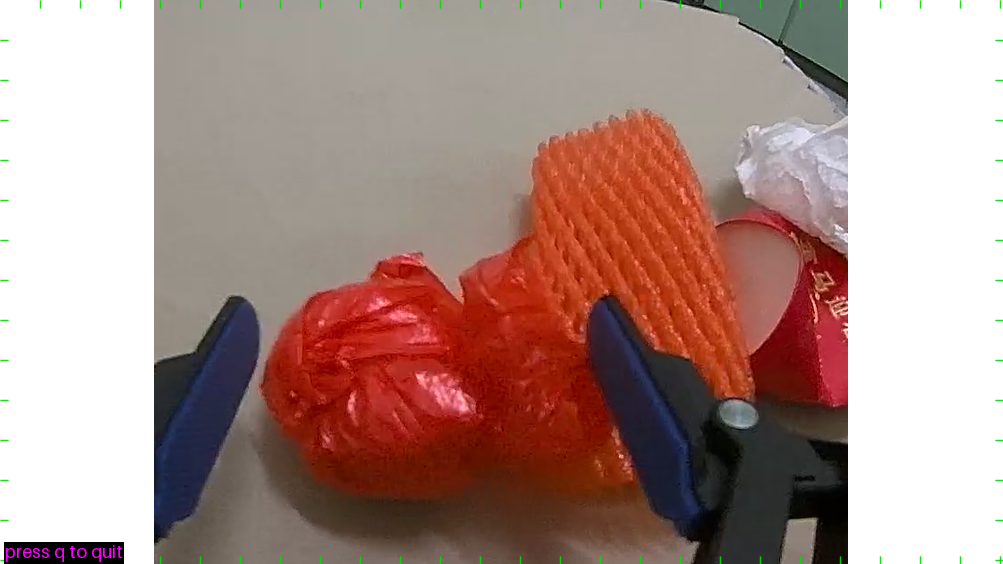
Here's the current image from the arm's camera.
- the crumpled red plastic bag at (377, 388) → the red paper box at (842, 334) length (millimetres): 159
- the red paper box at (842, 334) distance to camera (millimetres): 171
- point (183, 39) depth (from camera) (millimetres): 249
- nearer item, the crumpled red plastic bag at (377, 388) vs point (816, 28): crumpled red plastic bag at (377, 388)
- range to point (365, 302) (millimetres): 124
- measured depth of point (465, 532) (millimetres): 135
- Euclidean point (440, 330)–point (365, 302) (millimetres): 19
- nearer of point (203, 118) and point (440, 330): point (440, 330)
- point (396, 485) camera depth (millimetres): 116
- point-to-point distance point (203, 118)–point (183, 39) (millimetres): 86
